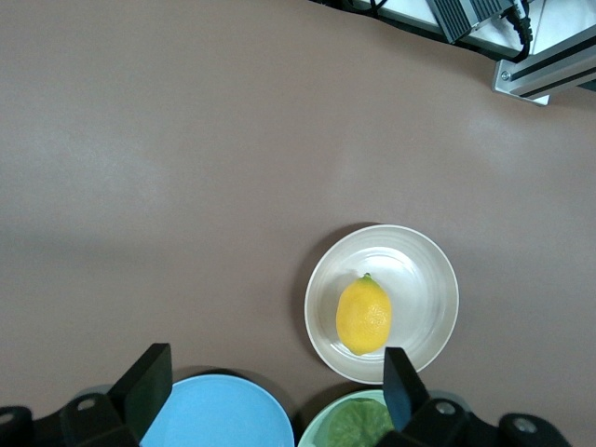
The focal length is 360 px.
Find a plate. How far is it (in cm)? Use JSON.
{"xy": [404, 261], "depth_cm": 45.2}
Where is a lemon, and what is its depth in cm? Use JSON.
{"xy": [363, 318], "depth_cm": 39.3}
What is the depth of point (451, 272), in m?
0.446
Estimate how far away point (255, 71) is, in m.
0.419
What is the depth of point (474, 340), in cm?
48.5
